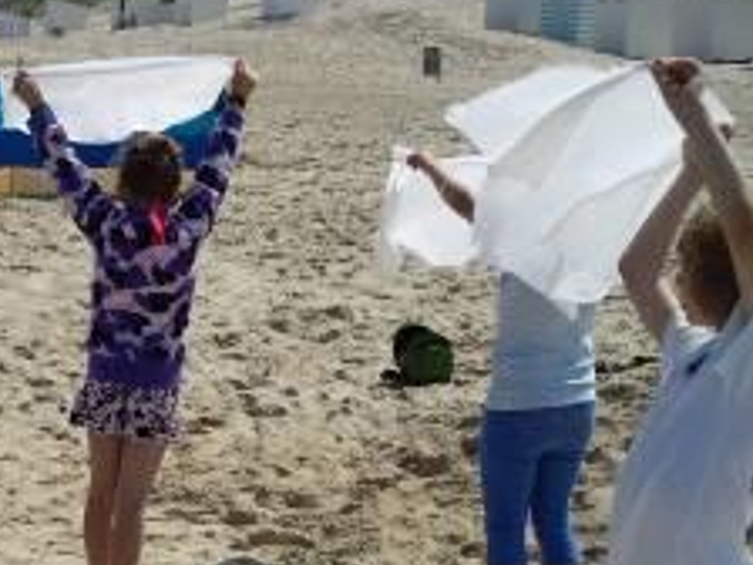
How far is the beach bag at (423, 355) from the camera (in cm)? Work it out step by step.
Endpoints: (382, 372), (454, 372)
True size ≈ 31.7 cm
Apparent size = 454 - 382 = 72 px
Focal length ≈ 1610 px
Distance = focal length × true size / apparent size = 1610 × 31.7 / 72 = 708.8 cm
